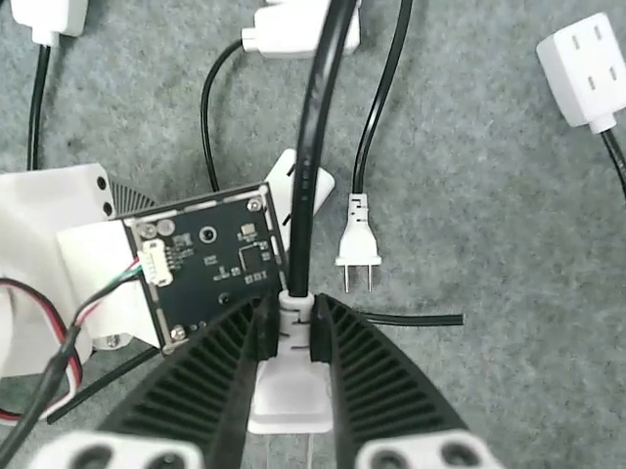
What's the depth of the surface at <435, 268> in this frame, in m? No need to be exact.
Somewhere near 0.24 m.
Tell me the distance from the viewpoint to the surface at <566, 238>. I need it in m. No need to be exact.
Somewhere near 0.24 m.
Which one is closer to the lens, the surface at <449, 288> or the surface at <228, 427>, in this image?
It looks like the surface at <228, 427> is nearer.
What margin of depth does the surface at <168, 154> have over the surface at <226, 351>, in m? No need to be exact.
0.13 m behind.
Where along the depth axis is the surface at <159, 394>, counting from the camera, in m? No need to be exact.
Maybe 0.09 m.
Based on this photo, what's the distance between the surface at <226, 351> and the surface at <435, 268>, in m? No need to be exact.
Somewhere around 0.16 m.
